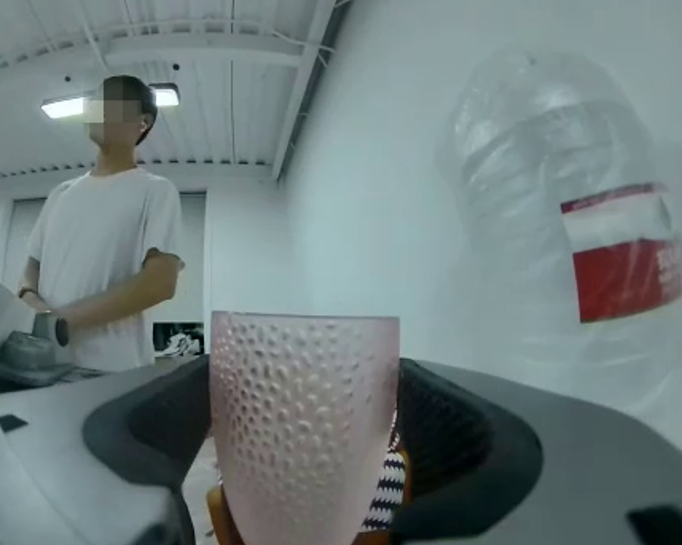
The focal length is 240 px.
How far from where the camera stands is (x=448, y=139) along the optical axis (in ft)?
0.902

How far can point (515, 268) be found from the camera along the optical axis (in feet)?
0.756

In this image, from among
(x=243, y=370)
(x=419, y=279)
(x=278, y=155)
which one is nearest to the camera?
(x=243, y=370)

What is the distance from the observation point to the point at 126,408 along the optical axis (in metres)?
0.040

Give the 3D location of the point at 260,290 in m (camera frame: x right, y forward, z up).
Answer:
(-0.962, 2.818, -0.236)

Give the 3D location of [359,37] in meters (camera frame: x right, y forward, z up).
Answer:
(0.141, 0.963, 1.274)

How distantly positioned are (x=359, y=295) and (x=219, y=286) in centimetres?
217.8

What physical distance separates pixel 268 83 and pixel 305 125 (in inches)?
20.26

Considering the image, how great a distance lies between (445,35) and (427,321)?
898 mm

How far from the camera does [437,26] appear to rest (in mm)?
529

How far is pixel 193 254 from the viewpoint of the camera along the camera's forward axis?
282.3 centimetres

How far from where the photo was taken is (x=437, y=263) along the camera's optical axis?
706 millimetres

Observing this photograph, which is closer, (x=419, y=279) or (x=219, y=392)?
(x=219, y=392)

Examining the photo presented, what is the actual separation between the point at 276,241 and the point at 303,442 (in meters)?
2.994

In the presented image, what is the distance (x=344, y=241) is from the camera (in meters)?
1.307

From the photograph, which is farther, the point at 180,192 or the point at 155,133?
the point at 180,192

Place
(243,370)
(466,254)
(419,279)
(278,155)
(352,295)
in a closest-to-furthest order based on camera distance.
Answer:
(243,370)
(466,254)
(419,279)
(352,295)
(278,155)

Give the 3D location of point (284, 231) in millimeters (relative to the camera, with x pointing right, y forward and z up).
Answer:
(-714, 2961, 509)

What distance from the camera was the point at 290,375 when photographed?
6.7cm

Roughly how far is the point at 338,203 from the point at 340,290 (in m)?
0.508

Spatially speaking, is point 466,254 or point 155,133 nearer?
point 466,254

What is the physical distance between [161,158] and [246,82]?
1799 mm

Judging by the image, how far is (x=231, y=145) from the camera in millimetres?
2504
